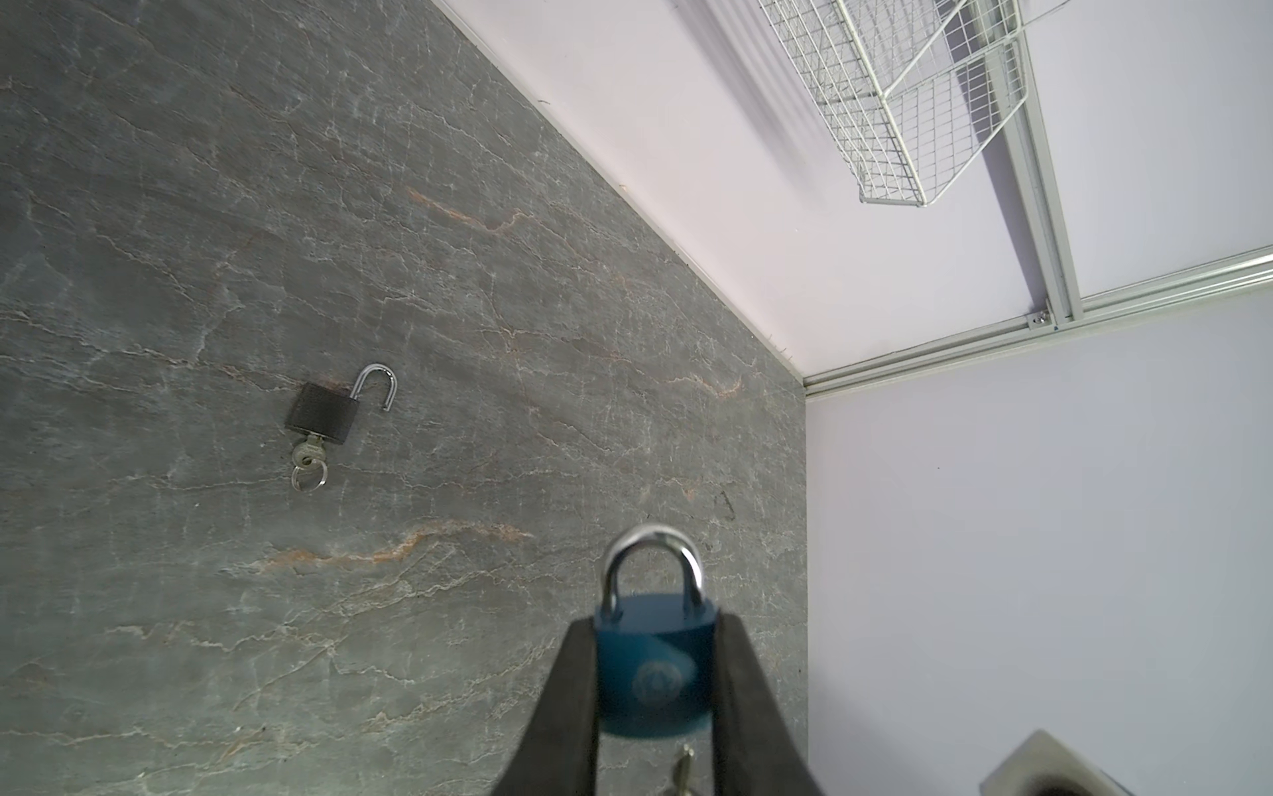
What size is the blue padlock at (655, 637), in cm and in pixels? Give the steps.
Physical size ≈ 4.1 cm
Opposite edges: (655, 523), (655, 737)
Size in the image = 737 − 523 = 214 px
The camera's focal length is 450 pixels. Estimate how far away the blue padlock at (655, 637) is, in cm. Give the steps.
Distance from the camera = focal length × physical size ÷ size in the image = 450 × 4.1 ÷ 214 = 8.6 cm
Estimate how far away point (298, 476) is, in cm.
27.6
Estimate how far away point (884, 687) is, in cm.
61.1
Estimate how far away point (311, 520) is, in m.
0.28
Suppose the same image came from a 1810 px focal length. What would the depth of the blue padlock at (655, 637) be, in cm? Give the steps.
Distance from the camera = focal length × physical size ÷ size in the image = 1810 × 4.1 ÷ 214 = 34.7 cm
